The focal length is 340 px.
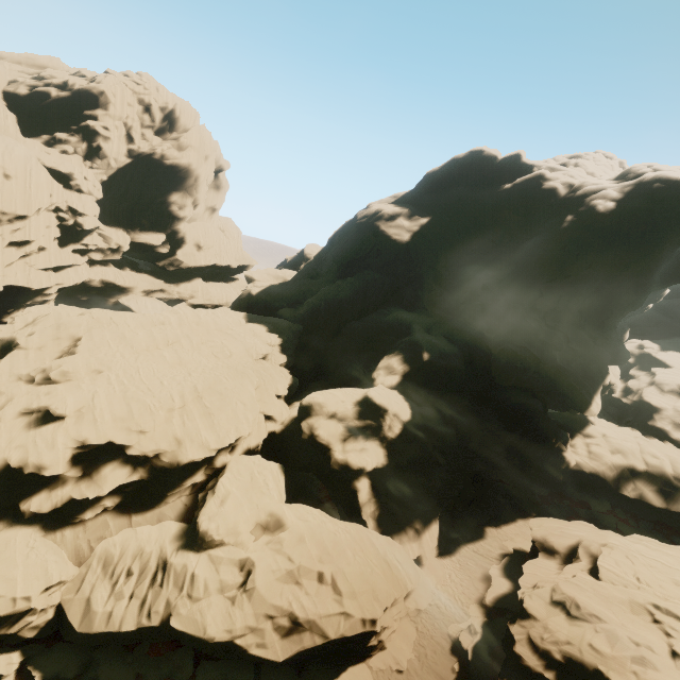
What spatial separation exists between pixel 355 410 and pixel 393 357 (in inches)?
330

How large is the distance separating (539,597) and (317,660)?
1312cm

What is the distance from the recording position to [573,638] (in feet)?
56.3

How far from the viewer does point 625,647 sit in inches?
640

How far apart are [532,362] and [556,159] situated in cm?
4092

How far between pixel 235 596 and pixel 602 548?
2261 cm

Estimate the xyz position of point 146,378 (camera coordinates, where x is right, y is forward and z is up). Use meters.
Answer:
(-16.15, 28.31, -3.23)

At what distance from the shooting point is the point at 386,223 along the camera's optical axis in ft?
149

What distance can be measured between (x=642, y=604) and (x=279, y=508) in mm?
20721

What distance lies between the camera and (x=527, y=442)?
31.5 m

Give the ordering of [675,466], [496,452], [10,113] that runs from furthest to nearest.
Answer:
1. [10,113]
2. [675,466]
3. [496,452]

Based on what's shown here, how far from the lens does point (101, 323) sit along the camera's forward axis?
34719 millimetres

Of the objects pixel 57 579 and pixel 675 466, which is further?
pixel 675 466

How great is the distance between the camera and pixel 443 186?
5006 cm

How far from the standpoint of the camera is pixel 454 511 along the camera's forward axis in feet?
99.4

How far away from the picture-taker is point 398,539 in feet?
80.2

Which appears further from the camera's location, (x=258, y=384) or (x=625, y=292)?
(x=625, y=292)

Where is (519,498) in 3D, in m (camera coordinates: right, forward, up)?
(17.77, 33.75, -15.77)

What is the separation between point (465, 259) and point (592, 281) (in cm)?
1363

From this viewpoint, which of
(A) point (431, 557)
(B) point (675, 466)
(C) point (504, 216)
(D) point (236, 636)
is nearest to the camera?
(D) point (236, 636)

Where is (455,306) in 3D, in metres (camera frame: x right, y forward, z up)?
(14.29, 42.16, 4.15)

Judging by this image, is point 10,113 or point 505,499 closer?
point 505,499

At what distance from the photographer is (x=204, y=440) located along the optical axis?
2503 cm
